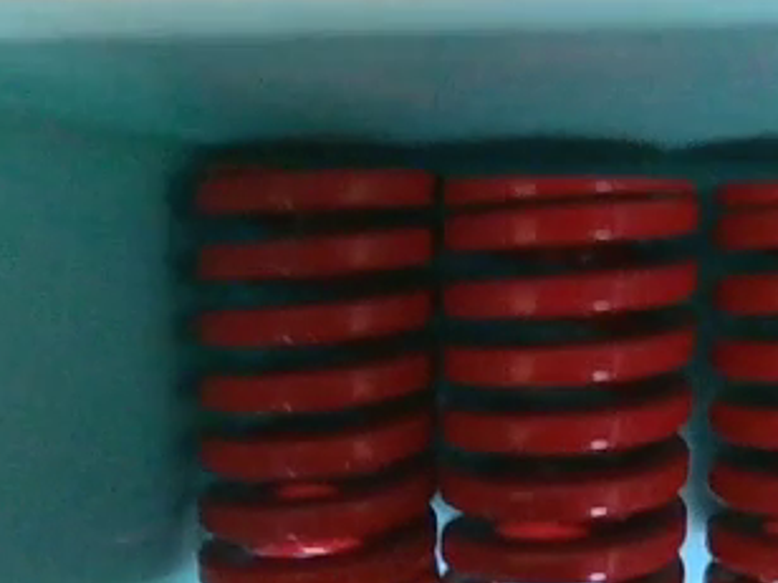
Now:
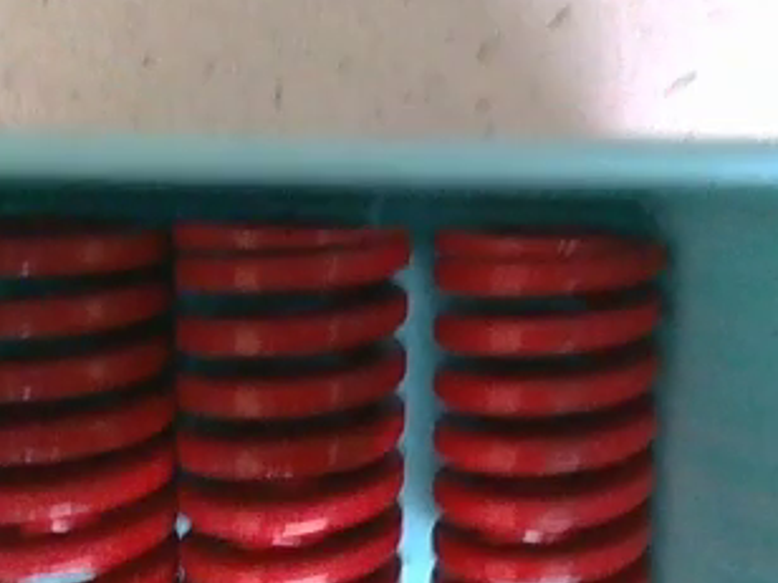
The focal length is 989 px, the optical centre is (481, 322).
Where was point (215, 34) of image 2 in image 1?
out of view
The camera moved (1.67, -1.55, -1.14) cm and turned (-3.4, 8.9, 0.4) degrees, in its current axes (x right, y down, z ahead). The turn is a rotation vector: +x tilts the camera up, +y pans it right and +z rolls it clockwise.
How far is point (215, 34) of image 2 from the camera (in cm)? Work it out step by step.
Same point in image 1: out of view, so can't triangulate
Depth by eye: about 13.6 cm
